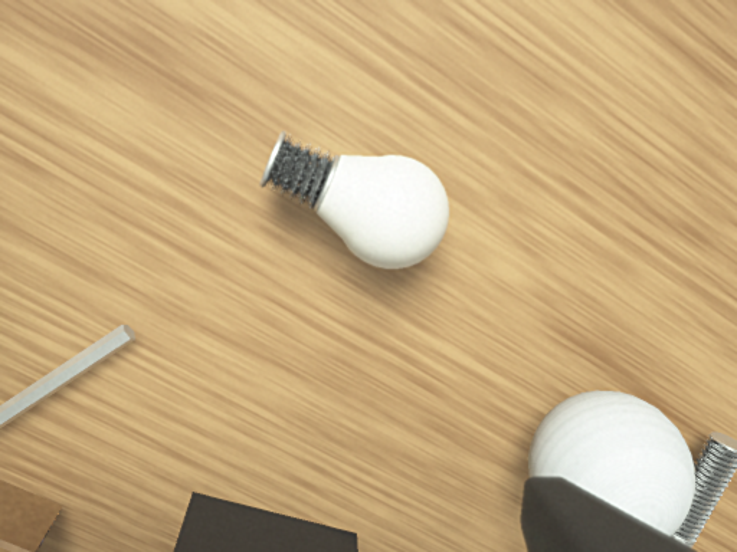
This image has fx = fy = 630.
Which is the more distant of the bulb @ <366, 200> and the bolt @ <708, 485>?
the bolt
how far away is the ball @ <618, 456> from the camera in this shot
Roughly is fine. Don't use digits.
fourteen centimetres
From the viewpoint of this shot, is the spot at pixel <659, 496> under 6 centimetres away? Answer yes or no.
no
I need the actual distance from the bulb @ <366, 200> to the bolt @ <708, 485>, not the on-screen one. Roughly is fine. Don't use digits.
thirteen centimetres
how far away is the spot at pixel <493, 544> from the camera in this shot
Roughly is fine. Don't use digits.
nineteen centimetres
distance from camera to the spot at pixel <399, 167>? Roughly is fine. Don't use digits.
fourteen centimetres
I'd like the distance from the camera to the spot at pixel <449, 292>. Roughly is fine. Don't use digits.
seventeen centimetres
